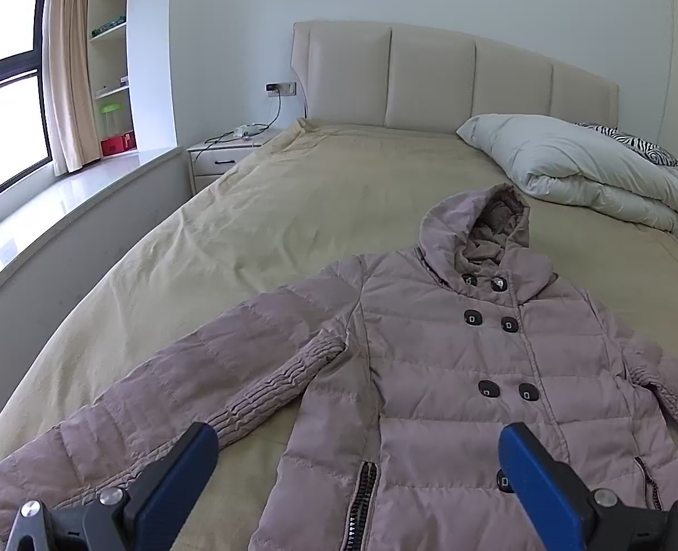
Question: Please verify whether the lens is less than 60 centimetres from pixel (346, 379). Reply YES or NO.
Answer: YES

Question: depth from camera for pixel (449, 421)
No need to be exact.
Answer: 30 centimetres

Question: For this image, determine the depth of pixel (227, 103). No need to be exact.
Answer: 228 centimetres

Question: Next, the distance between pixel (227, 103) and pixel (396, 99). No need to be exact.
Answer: 130 centimetres

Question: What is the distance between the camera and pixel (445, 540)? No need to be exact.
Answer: 20 centimetres

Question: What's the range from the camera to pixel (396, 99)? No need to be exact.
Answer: 177 centimetres

